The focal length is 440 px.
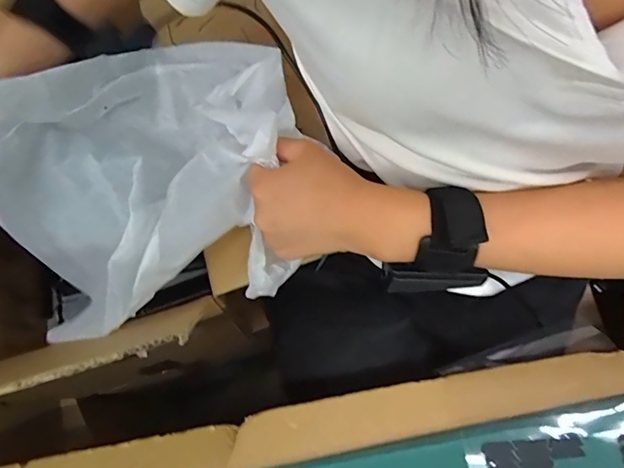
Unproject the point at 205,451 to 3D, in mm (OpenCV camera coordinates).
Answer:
(-69, 139, 275)

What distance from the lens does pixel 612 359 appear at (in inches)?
12.02

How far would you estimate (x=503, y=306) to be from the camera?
41.1cm

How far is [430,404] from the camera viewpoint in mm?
285

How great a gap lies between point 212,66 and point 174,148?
0.066 m

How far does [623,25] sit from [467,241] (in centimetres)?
13.1

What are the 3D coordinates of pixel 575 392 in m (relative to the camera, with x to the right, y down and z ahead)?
(0.166, 0.100, 0.292)

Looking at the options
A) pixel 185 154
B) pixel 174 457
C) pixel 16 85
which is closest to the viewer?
pixel 16 85

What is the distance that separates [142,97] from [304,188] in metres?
0.142

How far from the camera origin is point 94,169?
0.286 metres

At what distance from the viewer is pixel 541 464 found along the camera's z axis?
26.6cm

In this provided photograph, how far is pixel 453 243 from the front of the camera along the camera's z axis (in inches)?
10.37

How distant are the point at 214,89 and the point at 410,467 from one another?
275mm

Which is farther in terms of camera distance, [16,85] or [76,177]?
[76,177]

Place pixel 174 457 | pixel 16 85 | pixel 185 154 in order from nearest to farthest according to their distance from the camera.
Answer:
pixel 16 85 < pixel 174 457 < pixel 185 154

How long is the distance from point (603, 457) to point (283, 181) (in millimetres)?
248

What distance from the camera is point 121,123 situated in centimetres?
31.0

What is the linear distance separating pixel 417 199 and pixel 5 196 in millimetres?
267

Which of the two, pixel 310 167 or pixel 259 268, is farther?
pixel 259 268

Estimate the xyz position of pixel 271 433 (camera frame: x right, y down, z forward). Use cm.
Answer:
(-2.7, 12.7, 27.9)

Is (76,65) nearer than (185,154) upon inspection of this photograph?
Yes

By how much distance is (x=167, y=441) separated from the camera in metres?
0.281

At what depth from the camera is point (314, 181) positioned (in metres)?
0.277
